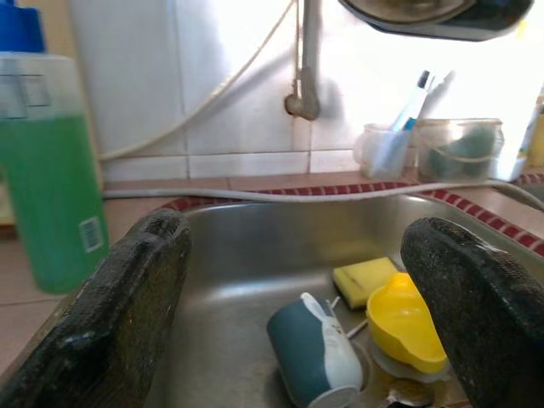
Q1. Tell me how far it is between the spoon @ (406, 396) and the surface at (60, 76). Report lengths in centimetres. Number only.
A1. 42.2

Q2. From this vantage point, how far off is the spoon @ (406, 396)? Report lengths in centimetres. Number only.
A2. 35.9

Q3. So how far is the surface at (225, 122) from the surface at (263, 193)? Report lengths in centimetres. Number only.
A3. 11.8

